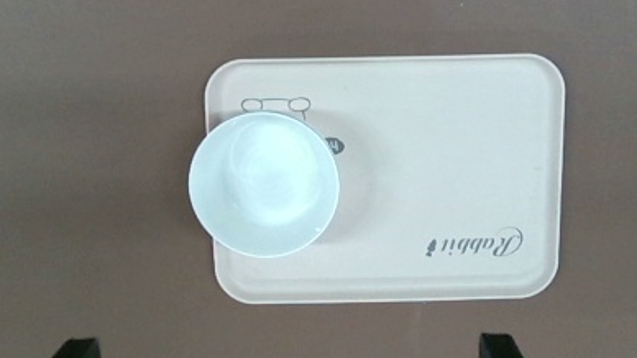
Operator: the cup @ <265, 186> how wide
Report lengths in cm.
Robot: It measures about 12 centimetres.
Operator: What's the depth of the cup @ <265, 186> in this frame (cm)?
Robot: Approximately 55 centimetres.
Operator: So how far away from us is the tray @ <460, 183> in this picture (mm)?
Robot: About 561 millimetres from the camera.
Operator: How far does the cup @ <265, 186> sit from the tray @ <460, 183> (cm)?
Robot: Best guess: 17 centimetres.
